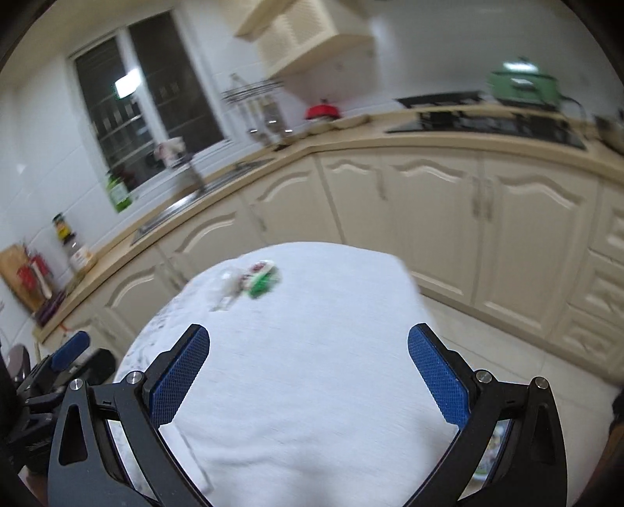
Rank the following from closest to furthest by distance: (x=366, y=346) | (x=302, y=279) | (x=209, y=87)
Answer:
(x=366, y=346)
(x=302, y=279)
(x=209, y=87)

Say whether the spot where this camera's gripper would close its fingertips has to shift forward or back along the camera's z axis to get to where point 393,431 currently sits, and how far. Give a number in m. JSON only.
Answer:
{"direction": "forward", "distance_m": 0.029}

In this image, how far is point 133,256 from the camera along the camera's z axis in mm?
784

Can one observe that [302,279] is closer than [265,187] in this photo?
Yes

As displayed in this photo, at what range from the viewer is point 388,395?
18.9 cm

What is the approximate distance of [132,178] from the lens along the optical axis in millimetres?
1190

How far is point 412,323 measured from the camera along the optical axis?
0.240 meters

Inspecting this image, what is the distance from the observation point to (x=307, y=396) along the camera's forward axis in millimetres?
222

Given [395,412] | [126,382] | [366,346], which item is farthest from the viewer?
[366,346]

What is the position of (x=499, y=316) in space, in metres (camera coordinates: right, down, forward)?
(0.795, 0.252, 0.727)

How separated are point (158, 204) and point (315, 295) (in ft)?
4.332

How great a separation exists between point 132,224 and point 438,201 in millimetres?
1577

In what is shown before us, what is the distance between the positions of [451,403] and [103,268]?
3.857 ft

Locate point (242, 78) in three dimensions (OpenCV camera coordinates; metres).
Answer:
(-0.433, -1.215, 1.288)

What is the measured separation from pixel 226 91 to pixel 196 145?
425 mm

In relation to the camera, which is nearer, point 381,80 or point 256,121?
point 381,80

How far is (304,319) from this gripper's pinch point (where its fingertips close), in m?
0.195

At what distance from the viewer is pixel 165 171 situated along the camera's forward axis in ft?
4.179

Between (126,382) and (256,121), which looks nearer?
(126,382)

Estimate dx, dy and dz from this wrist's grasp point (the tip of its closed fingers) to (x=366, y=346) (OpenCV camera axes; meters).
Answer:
(0.066, 0.064, 0.117)

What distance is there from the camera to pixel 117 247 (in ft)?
3.323

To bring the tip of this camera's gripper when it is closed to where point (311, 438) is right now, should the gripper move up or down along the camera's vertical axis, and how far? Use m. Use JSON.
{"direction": "down", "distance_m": 0.136}

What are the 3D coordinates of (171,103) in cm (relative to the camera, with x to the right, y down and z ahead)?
(-88.9, -101.1, 117.6)

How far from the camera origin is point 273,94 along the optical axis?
1425mm

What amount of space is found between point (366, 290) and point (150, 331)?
17.24 inches

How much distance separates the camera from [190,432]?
0.209m

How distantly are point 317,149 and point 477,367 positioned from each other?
1.204 metres
